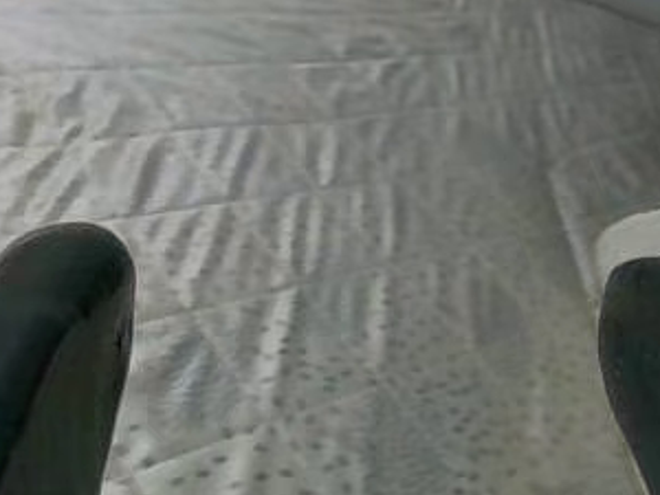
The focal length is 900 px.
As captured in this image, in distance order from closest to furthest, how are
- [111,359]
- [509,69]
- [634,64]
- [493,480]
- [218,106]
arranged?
[111,359], [493,480], [218,106], [509,69], [634,64]

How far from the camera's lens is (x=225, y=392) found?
0.560 metres

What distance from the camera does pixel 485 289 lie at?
2.410 ft

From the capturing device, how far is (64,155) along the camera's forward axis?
2.196 ft

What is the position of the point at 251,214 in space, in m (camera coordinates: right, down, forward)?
(-0.061, -0.026, 0.698)

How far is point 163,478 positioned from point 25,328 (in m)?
0.447

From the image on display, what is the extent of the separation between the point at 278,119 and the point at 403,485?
376 millimetres

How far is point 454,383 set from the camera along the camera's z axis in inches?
25.21

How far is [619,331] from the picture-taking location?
0.102m

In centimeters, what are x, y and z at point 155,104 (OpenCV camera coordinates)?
(-14.9, -12.3, 75.9)

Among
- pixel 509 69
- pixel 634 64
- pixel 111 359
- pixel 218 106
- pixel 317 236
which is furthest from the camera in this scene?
pixel 634 64

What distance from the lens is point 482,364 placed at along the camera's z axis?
26.29 inches

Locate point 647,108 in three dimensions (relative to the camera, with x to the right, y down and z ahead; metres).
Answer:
(0.392, -0.171, 1.104)

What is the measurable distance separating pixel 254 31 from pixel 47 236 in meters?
0.847

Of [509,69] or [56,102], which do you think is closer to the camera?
[56,102]

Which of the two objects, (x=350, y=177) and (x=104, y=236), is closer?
(x=104, y=236)

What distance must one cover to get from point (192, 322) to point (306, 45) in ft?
1.422

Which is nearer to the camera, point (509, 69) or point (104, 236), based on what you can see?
point (104, 236)

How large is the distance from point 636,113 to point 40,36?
70.2 centimetres

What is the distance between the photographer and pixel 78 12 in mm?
822

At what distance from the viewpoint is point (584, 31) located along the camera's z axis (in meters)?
1.225

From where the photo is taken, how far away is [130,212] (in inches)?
25.58

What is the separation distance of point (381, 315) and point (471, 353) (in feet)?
0.241
